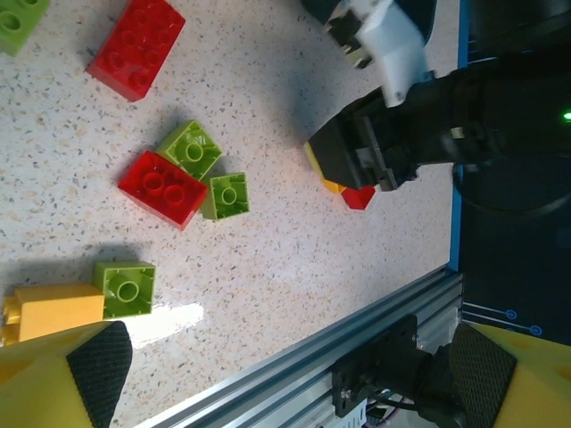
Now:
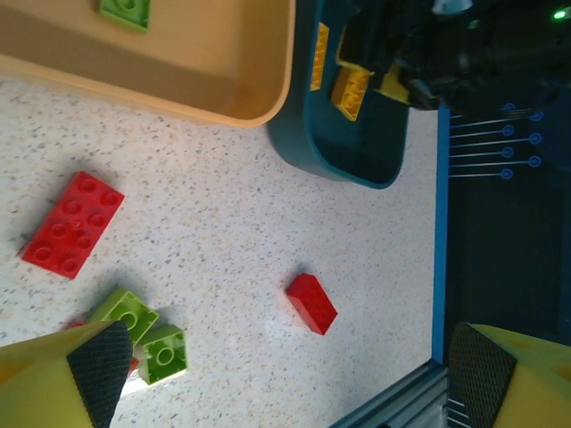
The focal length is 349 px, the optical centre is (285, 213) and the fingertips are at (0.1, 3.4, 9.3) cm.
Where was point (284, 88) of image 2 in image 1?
out of view
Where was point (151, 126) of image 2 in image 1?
out of view
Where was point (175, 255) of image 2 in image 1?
[228, 104]
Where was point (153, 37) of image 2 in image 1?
out of view
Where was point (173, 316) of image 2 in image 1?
[229, 167]
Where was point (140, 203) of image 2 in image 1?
[194, 42]
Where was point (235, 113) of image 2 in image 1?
out of view
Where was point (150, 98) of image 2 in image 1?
out of view
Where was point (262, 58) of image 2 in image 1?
out of view
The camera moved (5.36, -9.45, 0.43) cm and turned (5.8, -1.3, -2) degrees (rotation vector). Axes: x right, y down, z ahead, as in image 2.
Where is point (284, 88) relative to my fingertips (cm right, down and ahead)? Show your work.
Match in image 1: out of view, so can't triangulate
Estimated depth ≈ 26.6 cm
Right of the camera = (x - centre x) × depth / focal length = (284 - 285) × 26.6 / 349 = -0.1 cm
Down from the camera = (y - centre y) × depth / focal length = (88 - 213) × 26.6 / 349 = -9.5 cm
From the fingertips = (right, down, depth) - fingertips = (-0.1, -9.5, 26.6) - (0.1, 3.4, 9.3) = (-0.2, -12.9, 17.3) cm
Between the fingers? no
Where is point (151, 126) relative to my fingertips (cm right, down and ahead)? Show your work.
Match in image 1: out of view, so can't triangulate
Estimated depth ≈ 26.7 cm
Right of the camera ≈ -10.4 cm
Down from the camera ≈ -6.7 cm
From the fingertips = (right, down, depth) - fingertips = (-10.4, -6.7, 26.7) - (0.1, 3.4, 9.3) = (-10.5, -10.1, 17.4) cm
Between the fingers? no
